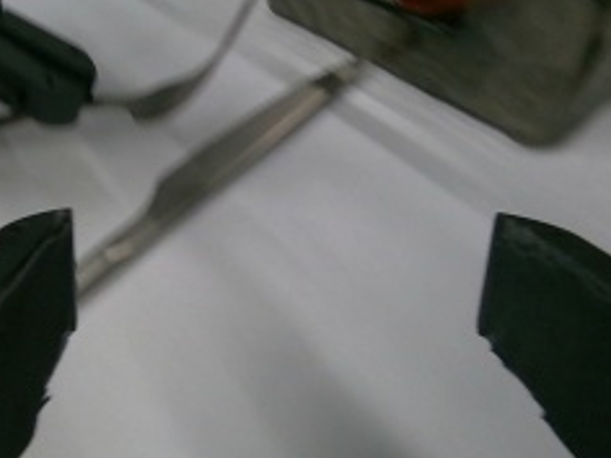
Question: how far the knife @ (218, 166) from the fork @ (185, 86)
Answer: 6.0 cm

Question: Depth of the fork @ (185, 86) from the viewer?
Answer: 24.5 cm

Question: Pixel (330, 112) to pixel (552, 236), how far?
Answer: 14.1 cm

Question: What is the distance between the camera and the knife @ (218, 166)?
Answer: 20.7 cm

